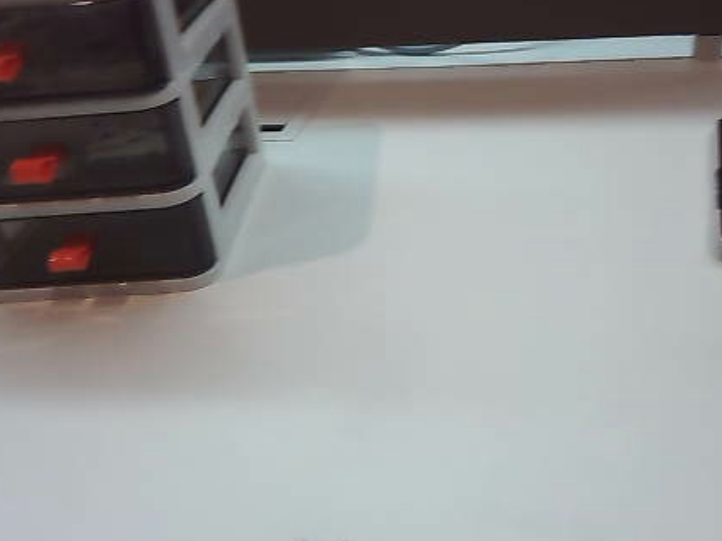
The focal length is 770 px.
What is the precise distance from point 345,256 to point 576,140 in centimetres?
19.4

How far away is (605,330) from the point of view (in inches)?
13.42

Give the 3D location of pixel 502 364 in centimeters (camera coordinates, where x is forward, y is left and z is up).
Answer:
(32.9, -6.1, -4.0)

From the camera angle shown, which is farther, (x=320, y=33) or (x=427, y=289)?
(x=320, y=33)

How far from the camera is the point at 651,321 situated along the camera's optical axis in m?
0.341

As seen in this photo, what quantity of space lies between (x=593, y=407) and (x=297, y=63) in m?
0.503

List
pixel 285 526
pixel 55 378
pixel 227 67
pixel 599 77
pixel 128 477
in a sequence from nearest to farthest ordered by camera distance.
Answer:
pixel 285 526, pixel 128 477, pixel 55 378, pixel 227 67, pixel 599 77

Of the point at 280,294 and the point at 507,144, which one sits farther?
the point at 507,144

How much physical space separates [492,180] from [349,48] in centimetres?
24.7

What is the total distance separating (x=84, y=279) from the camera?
0.413m

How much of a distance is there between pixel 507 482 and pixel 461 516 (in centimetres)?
2.2

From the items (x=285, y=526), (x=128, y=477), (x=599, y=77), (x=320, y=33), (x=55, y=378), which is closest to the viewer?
(x=285, y=526)

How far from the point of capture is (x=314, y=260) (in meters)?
0.422

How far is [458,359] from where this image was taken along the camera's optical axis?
0.336 metres

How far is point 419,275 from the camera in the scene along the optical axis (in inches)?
15.59

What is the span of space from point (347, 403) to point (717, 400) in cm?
14.6

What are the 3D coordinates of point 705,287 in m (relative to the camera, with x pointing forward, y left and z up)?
(0.357, -0.161, -0.008)

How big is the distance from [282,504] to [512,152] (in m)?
0.308

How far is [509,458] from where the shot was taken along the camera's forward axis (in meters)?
0.284

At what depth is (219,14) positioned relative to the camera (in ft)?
1.477

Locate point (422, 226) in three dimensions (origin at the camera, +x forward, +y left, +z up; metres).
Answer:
(0.440, -0.035, 0.025)

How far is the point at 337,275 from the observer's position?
1.330ft

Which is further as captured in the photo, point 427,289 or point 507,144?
point 507,144
